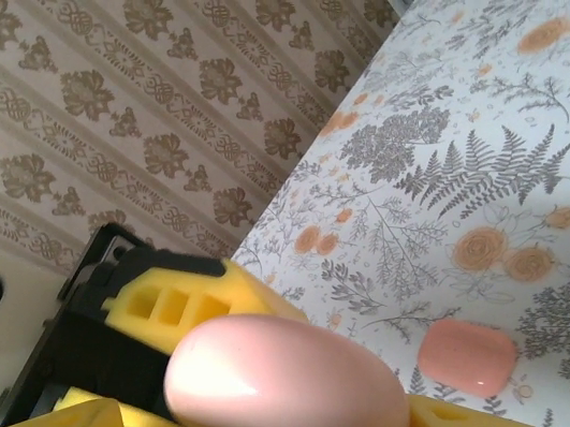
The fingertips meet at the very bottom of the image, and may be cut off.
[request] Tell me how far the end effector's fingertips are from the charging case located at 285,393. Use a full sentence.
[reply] Measured from the fingertips, the charging case located at 285,393 is 1.2 inches away.
